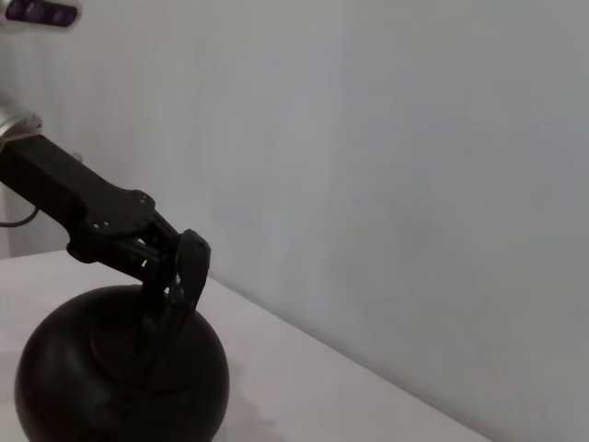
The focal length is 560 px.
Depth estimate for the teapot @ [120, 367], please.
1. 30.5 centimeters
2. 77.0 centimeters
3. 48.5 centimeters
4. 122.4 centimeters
1.
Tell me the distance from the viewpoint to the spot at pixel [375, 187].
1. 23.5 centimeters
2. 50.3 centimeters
2.
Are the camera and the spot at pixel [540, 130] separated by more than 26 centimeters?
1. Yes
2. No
1.
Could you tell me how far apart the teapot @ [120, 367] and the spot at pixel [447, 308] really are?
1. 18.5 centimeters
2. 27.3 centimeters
2.
